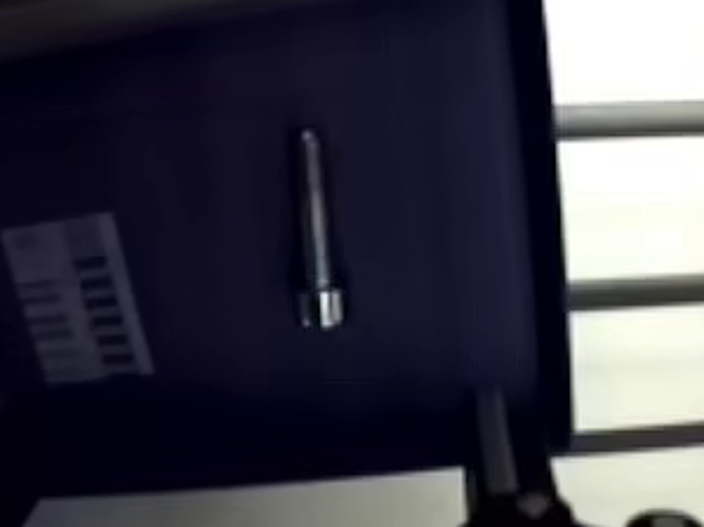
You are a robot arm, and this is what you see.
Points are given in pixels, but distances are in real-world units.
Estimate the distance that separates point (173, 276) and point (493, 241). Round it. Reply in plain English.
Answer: Point (173, 276) and point (493, 241) sit about 9 cm from each other.
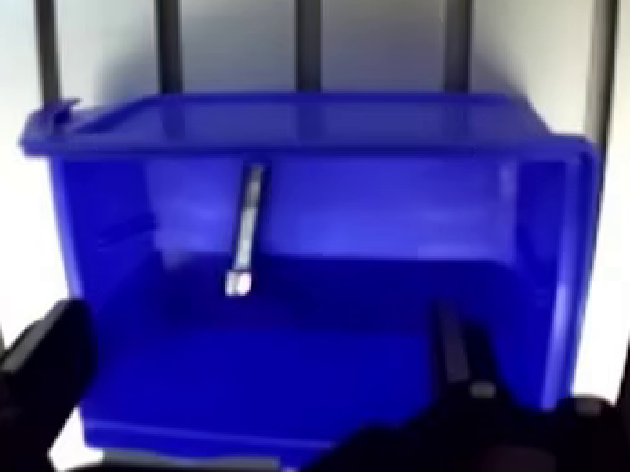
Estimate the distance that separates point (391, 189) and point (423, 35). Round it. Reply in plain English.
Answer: Point (391, 189) and point (423, 35) sit about 5 cm from each other.
